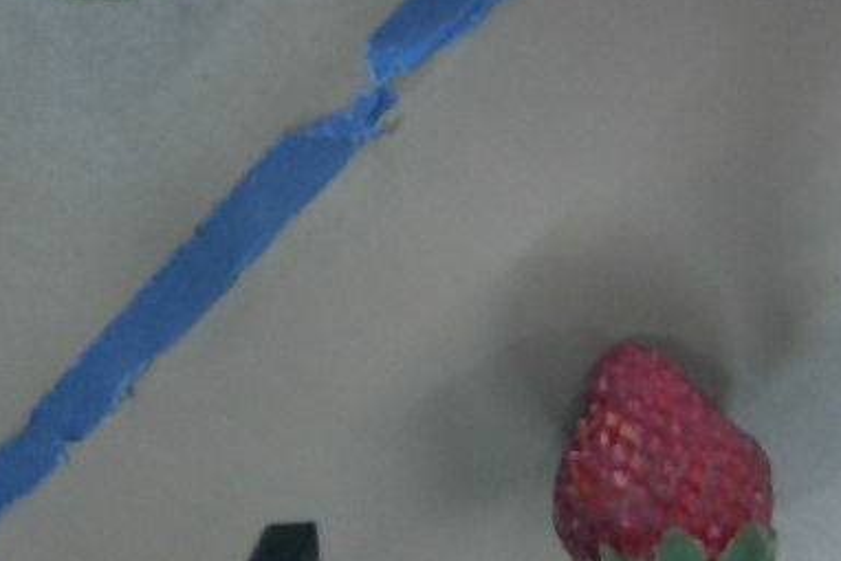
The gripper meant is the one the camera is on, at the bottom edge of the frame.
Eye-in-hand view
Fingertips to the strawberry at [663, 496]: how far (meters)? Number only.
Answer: 0.030
